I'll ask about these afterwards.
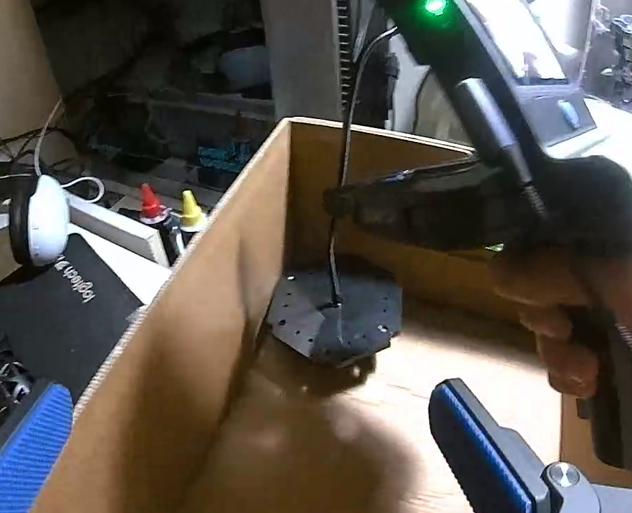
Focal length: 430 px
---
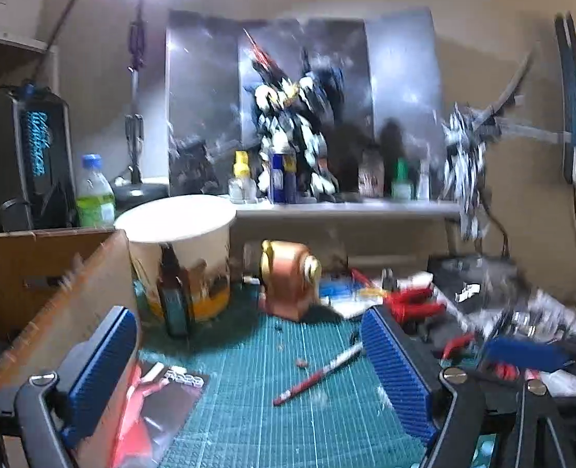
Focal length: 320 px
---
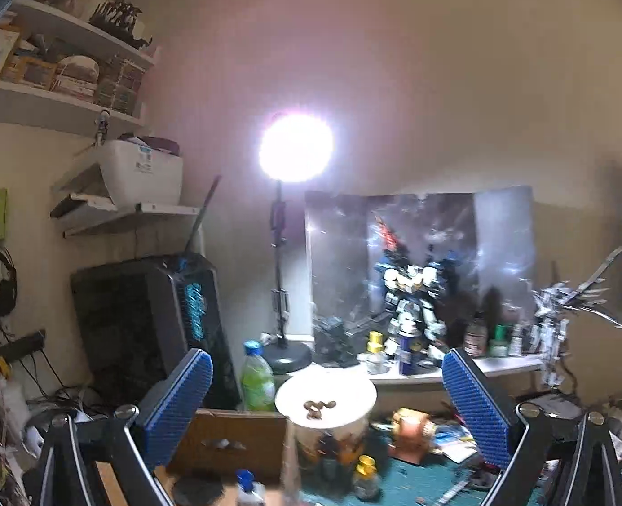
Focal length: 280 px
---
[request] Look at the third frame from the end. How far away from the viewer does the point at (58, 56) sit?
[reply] 532 millimeters
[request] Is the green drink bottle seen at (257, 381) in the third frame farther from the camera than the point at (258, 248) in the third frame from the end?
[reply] yes
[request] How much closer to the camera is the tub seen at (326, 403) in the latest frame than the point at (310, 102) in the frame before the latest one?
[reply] 72 millimeters
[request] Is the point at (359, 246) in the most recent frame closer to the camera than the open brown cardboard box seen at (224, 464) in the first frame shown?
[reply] no
